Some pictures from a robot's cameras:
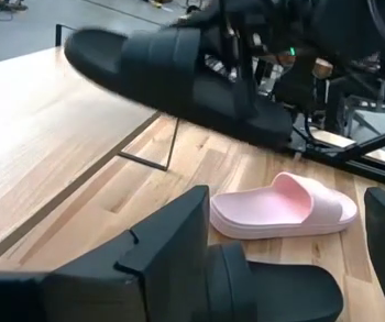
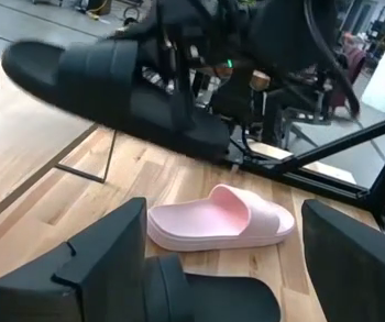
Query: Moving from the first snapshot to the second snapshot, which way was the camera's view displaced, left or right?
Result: right
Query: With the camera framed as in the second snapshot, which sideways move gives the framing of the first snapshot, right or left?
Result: left
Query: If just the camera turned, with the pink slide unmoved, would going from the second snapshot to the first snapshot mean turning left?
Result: yes
